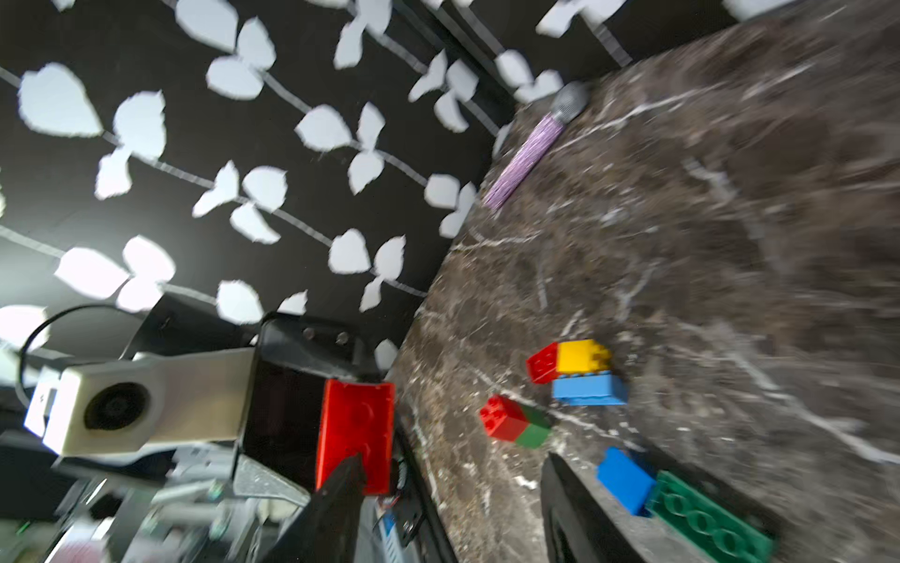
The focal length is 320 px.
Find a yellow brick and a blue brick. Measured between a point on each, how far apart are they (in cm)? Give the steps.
Yellow brick: at (582, 356), depth ≈ 33.8 cm
Blue brick: at (623, 477), depth ≈ 26.6 cm
Difference in the image plane ≈ 8.1 cm
Depth difference = 33.8 − 26.6 = 7.2 cm
Straight-line distance = √(difference in the image plane² + depth difference²) = √(8.1² + 7.2²) = 10.8 cm
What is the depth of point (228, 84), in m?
0.588
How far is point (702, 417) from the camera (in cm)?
26.4
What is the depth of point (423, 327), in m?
0.729
